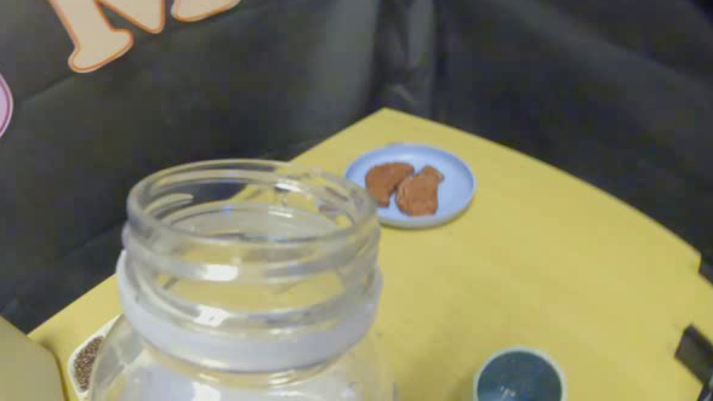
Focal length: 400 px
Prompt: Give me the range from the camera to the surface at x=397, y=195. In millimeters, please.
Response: I'd estimate 621 mm.

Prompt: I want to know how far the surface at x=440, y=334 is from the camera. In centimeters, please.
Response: Close to 41.9 cm.

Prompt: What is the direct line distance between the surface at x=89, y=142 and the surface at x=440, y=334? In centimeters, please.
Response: Around 63.2 cm, point to point.

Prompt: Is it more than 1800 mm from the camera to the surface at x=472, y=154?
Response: No

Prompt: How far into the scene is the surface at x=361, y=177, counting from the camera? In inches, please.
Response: It's 26.6 in away.

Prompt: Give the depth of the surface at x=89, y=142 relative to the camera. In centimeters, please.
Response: The camera is 56.2 cm from the surface at x=89, y=142.

